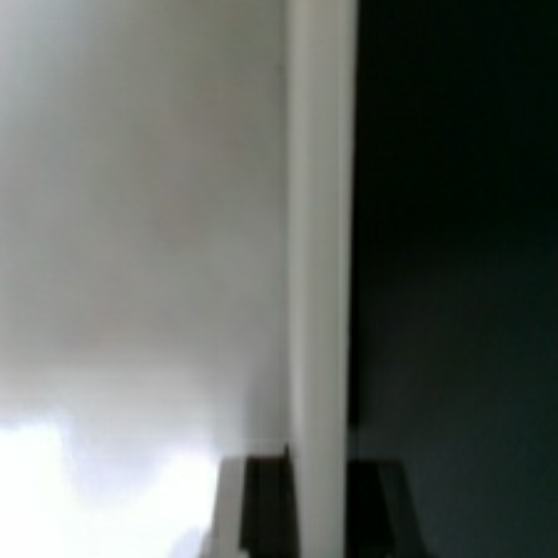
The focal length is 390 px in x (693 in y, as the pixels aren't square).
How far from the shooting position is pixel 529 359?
0.342 ft

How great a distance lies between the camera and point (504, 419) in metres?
0.107

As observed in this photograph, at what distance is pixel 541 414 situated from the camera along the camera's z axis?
108 mm

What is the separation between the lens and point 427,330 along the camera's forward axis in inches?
3.97

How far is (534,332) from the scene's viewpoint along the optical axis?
0.103 m

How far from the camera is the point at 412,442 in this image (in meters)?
0.107

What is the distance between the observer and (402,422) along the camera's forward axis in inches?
4.14

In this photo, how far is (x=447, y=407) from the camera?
105 mm

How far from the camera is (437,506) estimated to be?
0.111 metres
